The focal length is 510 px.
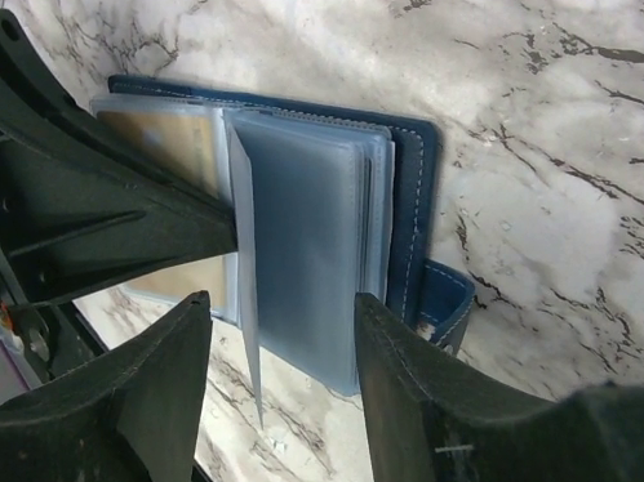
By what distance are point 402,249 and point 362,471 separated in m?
0.109

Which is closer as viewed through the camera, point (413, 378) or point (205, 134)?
point (413, 378)

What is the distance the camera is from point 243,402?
0.254 meters

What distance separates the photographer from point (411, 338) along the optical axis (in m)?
0.105

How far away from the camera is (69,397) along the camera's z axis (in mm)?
73

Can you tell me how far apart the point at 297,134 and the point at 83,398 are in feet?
0.342

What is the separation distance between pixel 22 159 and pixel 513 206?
5.95 inches

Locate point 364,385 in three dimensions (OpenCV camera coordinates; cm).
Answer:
(1.0, 3.5, 12.3)

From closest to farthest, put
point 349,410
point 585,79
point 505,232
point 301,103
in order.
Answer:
point 585,79, point 505,232, point 301,103, point 349,410

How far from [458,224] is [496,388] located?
0.076 meters

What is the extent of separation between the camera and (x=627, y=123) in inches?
4.48

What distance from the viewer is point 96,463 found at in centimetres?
6.6

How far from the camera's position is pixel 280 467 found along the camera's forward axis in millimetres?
252

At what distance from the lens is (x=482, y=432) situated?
0.044 m

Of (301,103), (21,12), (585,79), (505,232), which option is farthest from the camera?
(21,12)

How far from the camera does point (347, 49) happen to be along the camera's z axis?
150mm

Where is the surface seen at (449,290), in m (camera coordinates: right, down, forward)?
(0.039, 0.015, 0.155)

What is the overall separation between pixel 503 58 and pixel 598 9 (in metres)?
0.022

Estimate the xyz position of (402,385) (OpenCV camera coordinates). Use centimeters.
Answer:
(1.2, 2.3, 8.0)

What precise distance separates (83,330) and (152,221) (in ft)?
0.761

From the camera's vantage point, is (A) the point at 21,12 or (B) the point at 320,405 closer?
(B) the point at 320,405

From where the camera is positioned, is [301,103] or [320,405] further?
[320,405]

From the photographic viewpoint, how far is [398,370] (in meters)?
0.088
